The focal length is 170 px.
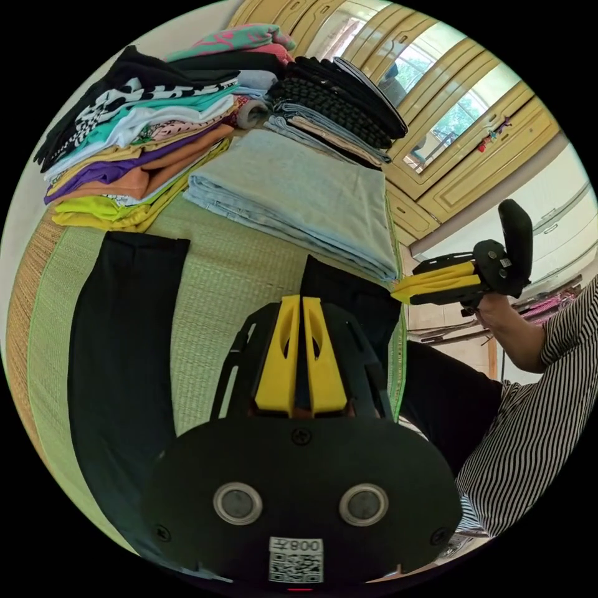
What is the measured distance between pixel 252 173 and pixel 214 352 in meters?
0.34

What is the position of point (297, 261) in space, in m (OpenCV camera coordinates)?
(-0.006, -0.084, 0.337)

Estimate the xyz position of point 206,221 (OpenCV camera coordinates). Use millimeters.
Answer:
(-188, -165, 298)

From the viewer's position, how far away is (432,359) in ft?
1.11

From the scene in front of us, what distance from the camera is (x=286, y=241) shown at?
1.122 feet

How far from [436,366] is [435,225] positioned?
1.76m

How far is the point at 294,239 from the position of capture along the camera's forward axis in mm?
340

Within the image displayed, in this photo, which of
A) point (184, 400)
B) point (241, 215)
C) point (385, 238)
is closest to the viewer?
point (184, 400)

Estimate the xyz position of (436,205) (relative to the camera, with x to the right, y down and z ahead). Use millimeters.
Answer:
(1237, -890, 1150)

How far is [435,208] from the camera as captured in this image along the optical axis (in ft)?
3.88

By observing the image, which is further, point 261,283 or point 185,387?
point 261,283

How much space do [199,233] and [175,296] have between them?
0.429 feet

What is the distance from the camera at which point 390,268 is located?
356 mm

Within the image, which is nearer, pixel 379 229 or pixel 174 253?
pixel 174 253

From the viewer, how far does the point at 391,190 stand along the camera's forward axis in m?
1.20

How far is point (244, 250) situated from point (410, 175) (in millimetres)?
1504

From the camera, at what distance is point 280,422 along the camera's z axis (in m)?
0.05

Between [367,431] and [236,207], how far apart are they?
0.36 m

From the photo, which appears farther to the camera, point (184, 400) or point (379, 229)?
point (379, 229)

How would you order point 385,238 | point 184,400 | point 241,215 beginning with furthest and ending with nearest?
point 385,238 > point 241,215 > point 184,400

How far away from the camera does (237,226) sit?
31.7 centimetres

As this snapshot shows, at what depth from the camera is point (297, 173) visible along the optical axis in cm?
34.6

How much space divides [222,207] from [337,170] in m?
0.36
